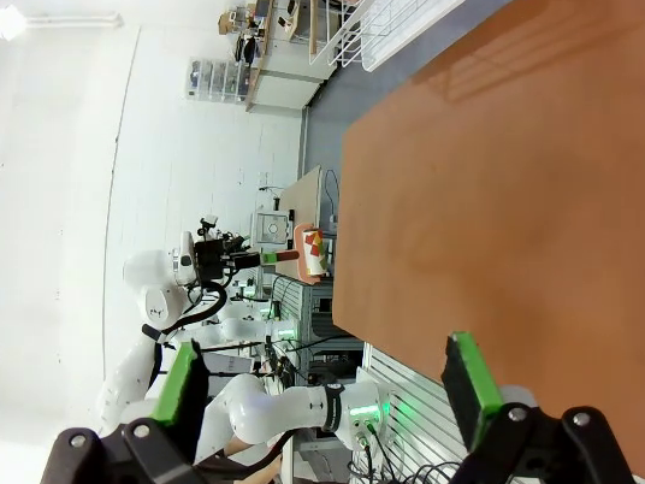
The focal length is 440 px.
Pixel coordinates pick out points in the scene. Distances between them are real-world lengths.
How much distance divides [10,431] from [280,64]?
4.205 metres

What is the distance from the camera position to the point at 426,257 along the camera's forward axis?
78.0 centimetres

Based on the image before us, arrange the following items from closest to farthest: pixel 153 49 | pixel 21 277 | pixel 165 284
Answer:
pixel 165 284 → pixel 21 277 → pixel 153 49

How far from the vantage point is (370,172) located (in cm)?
108.4

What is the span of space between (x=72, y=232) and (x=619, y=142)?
3903 millimetres

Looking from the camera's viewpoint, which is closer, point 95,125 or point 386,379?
point 386,379

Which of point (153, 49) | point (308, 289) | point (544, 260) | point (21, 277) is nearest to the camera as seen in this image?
point (544, 260)

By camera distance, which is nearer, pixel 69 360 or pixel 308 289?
pixel 308 289

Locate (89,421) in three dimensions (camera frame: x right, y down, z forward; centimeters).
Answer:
(-210.8, 162.1, 331.4)

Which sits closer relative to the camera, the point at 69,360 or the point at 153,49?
the point at 69,360

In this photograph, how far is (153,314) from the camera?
947 mm

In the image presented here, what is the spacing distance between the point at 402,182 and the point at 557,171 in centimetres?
44.5

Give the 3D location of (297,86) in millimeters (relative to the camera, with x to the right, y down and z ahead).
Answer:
(-231, -1431, 3831)

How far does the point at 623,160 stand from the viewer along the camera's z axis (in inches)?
14.56

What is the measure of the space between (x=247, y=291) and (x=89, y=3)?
303.2cm

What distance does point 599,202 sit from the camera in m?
0.404

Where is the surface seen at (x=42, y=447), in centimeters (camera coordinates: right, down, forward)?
(-259.4, 189.4, 312.1)

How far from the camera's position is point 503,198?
573 millimetres

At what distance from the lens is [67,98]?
3.385m

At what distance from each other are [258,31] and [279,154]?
1.181 meters

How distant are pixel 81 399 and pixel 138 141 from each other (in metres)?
2.376

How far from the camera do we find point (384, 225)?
98.2cm

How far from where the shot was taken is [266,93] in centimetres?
395.5
